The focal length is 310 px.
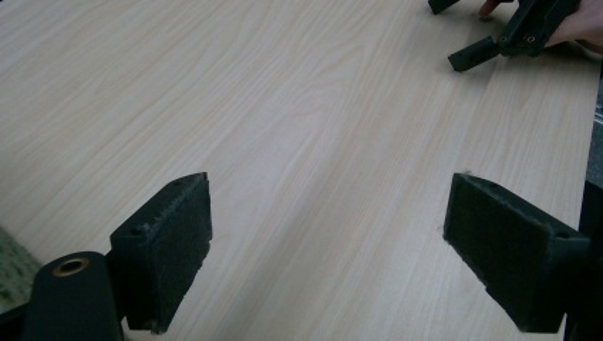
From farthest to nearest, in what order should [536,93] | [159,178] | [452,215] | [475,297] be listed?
[536,93] > [159,178] > [475,297] > [452,215]

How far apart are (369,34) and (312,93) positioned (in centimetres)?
11.0

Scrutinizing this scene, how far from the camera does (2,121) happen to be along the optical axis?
265 millimetres

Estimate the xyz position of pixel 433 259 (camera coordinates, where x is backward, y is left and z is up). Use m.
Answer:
(-0.231, -0.098, -0.067)

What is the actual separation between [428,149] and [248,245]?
176mm

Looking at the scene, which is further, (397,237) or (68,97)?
(68,97)

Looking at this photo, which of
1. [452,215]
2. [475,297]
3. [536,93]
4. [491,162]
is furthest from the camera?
[536,93]

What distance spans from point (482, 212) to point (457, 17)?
0.370 m

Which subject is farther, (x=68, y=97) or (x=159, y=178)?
(x=68, y=97)

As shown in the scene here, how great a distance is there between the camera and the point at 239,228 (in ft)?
0.764

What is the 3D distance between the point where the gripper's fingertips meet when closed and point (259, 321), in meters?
0.136

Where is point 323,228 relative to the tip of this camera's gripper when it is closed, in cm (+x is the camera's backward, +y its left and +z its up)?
(-12.4, -0.7, -3.7)

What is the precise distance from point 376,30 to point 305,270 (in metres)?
0.274

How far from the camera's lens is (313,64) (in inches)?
12.43

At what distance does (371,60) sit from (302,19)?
3.73 inches

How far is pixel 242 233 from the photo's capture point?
0.231 m

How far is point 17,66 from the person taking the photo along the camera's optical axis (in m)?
0.295

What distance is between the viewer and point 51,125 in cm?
26.5

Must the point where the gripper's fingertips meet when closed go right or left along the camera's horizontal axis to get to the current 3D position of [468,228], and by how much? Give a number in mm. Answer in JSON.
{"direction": "right", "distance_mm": 36}

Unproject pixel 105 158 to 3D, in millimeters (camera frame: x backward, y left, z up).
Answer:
(-254, 162, 10)

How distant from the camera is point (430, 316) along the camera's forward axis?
0.213 metres

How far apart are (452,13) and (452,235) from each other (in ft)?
1.218

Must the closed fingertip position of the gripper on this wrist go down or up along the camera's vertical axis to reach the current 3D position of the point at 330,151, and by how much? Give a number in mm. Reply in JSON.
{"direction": "up", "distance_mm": 24}

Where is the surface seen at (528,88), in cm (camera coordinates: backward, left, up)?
(-31.6, -23.4, 8.5)

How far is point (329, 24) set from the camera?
1.135 ft

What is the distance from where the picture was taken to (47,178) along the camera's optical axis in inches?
9.56

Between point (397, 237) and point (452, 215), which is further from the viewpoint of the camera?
point (397, 237)
